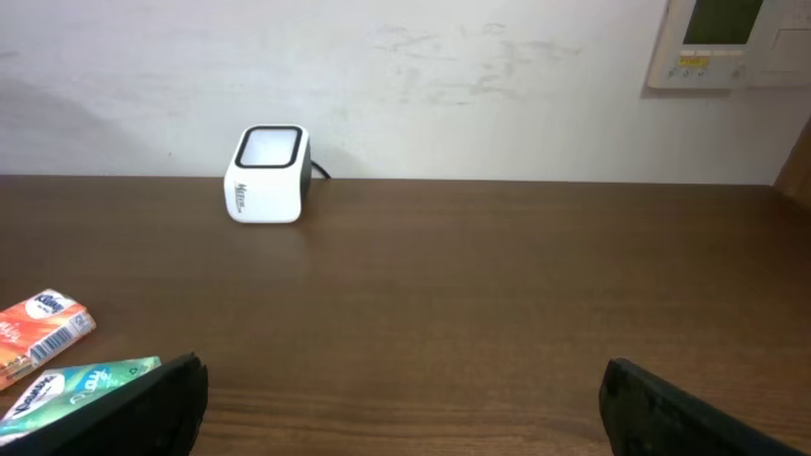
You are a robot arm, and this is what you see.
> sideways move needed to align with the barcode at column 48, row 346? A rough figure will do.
Maybe 27 centimeters to the left.
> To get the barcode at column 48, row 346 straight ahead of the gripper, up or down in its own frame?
It's down in the gripper's frame.
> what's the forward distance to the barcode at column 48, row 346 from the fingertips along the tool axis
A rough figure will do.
About 17 centimeters.
